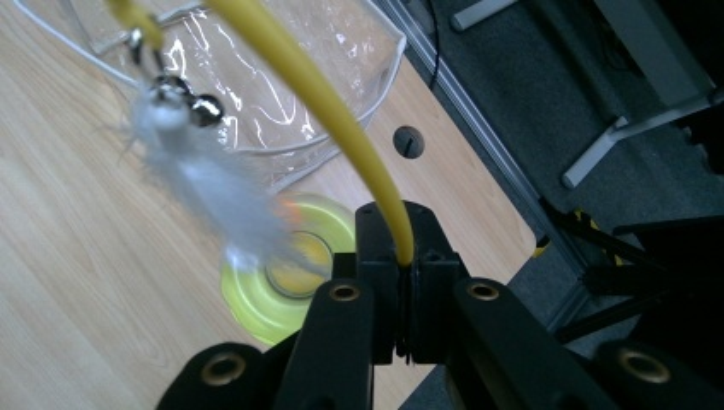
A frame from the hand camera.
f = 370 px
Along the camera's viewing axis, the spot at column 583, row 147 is 1.56 m out.
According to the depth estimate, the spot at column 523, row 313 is 0.06 m from the camera.
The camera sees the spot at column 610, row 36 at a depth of 1.74 m.
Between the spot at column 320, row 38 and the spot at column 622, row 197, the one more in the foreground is the spot at column 320, row 38.
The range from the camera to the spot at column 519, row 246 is 0.56 m.
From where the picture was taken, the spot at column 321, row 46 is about 0.50 m away.
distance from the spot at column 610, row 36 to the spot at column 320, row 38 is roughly 1.84 m
